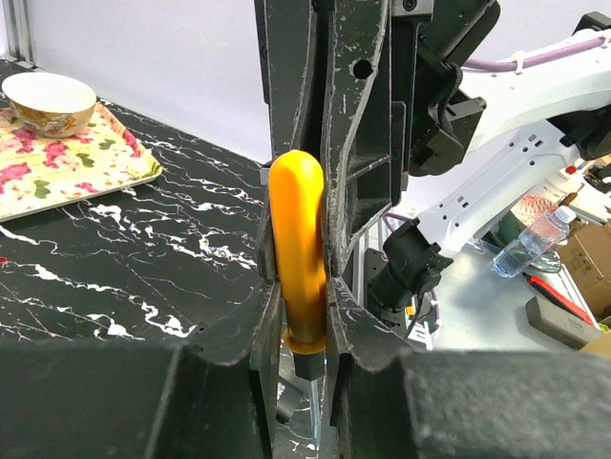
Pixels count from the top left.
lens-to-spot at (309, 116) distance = 142 millimetres.
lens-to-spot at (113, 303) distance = 433 millimetres.
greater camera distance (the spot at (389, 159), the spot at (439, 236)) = The spot at (439, 236).
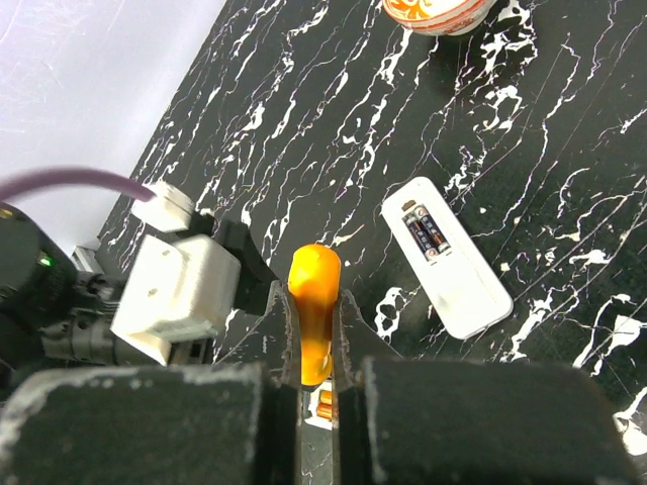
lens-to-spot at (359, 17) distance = 452 millimetres.
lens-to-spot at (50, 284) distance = 190 millimetres.
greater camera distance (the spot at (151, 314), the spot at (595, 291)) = The spot at (595, 291).
